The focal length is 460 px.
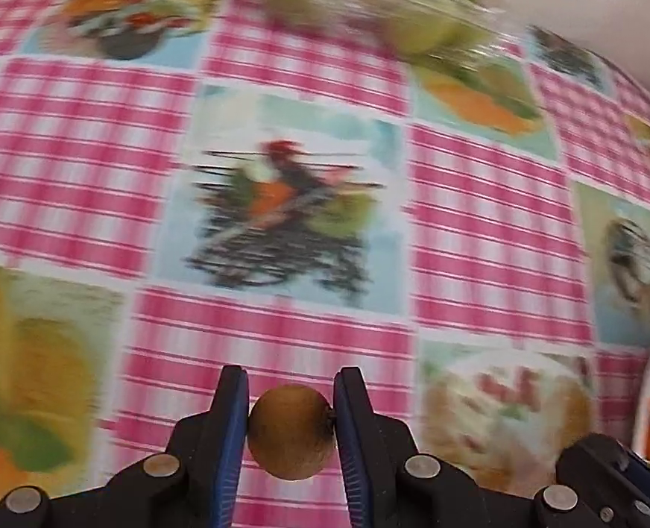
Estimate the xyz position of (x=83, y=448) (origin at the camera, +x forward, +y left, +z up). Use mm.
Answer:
(154, 95, -75)

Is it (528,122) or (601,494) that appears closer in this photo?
(601,494)

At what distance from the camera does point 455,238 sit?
0.241 meters

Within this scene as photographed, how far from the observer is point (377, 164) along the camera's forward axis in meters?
0.246

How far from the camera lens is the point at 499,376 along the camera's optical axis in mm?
215

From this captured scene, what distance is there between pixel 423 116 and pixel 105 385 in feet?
0.759

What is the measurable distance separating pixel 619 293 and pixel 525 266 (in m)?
0.087

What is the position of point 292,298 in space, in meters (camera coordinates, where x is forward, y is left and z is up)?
(0.203, 0.014, -0.016)

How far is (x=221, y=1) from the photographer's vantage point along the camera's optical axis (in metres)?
0.279

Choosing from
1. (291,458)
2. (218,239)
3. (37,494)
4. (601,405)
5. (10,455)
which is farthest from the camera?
(601,405)

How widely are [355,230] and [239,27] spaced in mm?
159

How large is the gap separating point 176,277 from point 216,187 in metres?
0.050

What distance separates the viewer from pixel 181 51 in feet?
0.803

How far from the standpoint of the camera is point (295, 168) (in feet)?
0.760

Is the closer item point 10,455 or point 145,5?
point 10,455

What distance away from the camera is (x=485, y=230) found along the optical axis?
0.817 ft

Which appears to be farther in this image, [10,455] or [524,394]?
[524,394]

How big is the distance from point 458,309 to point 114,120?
8.03 inches

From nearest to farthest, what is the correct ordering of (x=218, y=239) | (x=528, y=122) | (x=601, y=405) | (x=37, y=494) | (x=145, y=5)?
1. (x=37, y=494)
2. (x=218, y=239)
3. (x=601, y=405)
4. (x=145, y=5)
5. (x=528, y=122)

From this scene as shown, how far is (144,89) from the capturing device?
0.227 m

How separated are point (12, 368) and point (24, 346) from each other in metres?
0.011

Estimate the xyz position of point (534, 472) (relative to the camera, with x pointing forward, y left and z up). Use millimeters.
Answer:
(200, -109, -106)

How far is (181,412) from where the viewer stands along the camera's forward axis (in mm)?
171
